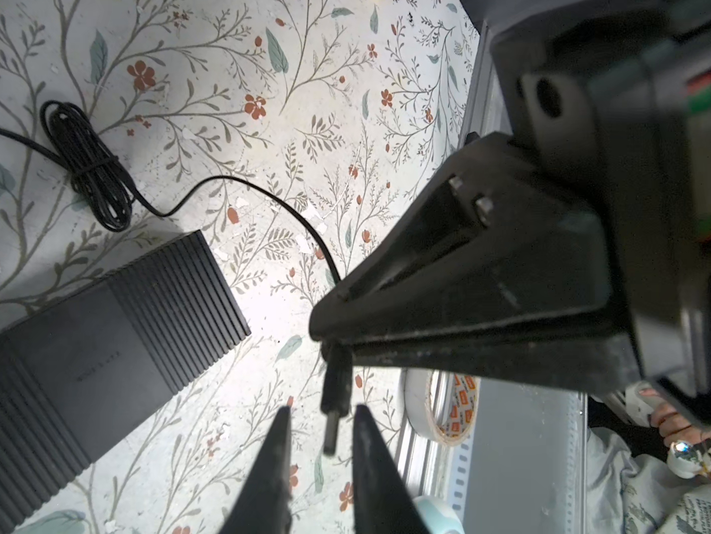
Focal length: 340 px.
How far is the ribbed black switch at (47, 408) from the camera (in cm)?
13.5
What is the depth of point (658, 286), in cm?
6.9
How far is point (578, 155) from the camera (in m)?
0.065
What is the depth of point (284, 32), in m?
0.275
